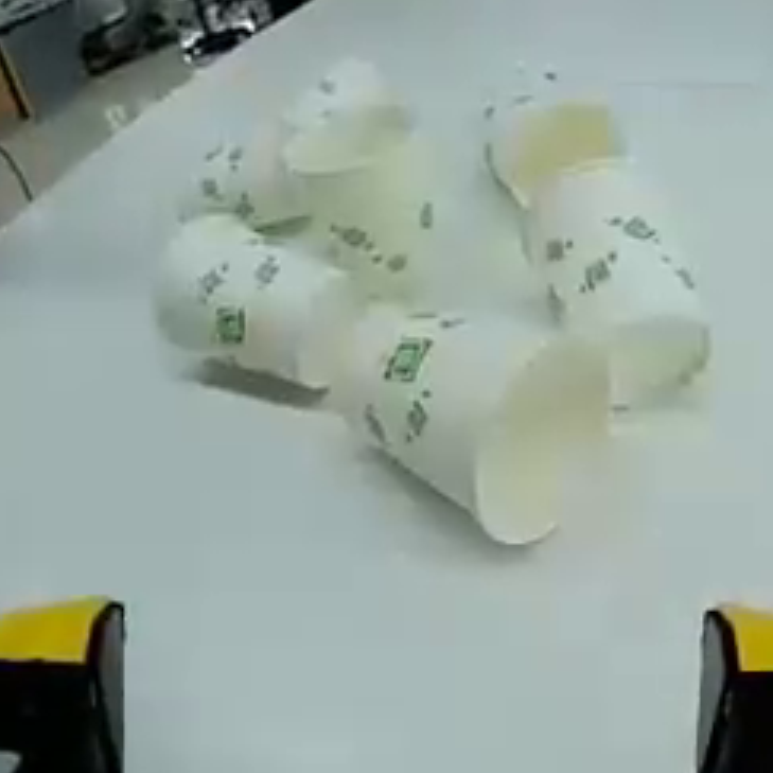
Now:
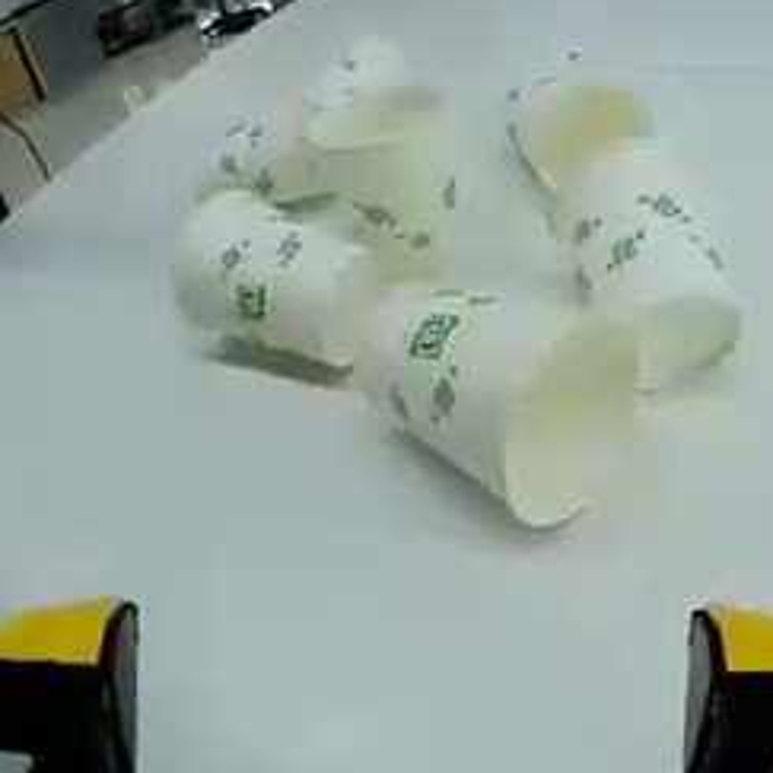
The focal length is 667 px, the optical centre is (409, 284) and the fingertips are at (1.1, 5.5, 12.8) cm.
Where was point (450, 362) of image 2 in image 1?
[423, 385]
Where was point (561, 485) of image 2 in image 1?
[534, 504]
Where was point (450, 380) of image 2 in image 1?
[422, 402]
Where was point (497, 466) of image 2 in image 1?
[470, 486]
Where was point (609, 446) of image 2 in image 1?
[581, 465]
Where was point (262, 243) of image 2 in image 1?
[240, 267]
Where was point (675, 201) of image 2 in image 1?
[649, 224]
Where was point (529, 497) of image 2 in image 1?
[501, 517]
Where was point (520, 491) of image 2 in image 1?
[492, 511]
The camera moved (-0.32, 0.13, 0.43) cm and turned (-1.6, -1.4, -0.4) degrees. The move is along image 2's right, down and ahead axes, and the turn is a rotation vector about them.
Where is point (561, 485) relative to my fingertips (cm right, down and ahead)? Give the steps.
Same point in image 1: (534, 504)
Lens distortion: small
With the camera's turn undone = (534, 504) rotated by (1.6, 1.4, 0.4) degrees = (548, 485)
Disparity in x = 548 - 561 = -13 px
Pixels from centre = 548 - 409 = 139 px
Depth = (focal length * move right - pixels from centre * move ahead) / disparity = (667 * (-0.32) - 139 * 0.43) / (-13) = (-213.44 - 59.77) / (-13) = -273.21 / (-13) = 21.0 cm
Right of the camera ~ 5.0 cm
Down from the camera ~ 6.7 cm
Offset = (right, down, depth) - fingertips = (5.0, 6.7, 21.0) - (1.1, 5.5, 12.8) = (3.9, 1.2, 8.2) cm
Between the fingers? no
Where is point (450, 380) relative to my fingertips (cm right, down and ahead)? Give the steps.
Same point in image 1: (422, 402)
Lens distortion: too large to triangulate
Estimated depth ~ 21.6 cm
Right of the camera = (x - centre x) * depth / focal length = (450 - 409) * 21.6 / 667 = 1.3 cm
Down from the camera = (y - centre y) * depth / focal length = (380 - 284) * 21.6 / 667 = 3.1 cm
Offset = (right, down, depth) - fingertips = (1.3, 3.1, 21.6) - (1.1, 5.5, 12.8) = (0.2, -2.4, 8.8) cm
Between the fingers? no
